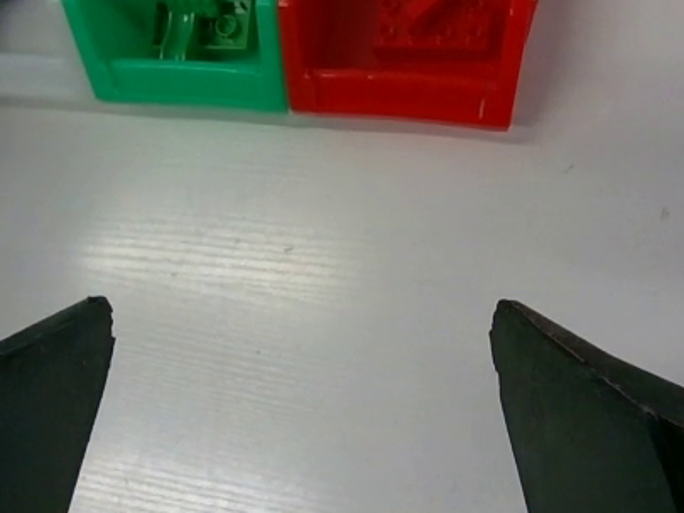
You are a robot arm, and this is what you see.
viewer distance to the table at (326,237) - 38.6 centimetres
camera-to-surface at (551,118) distance - 36.9 centimetres
the surface at (5,356)-the green bin at (174,85) closer to camera - the surface at (5,356)
lens-to-surface at (114,132) distance - 42.0 centimetres
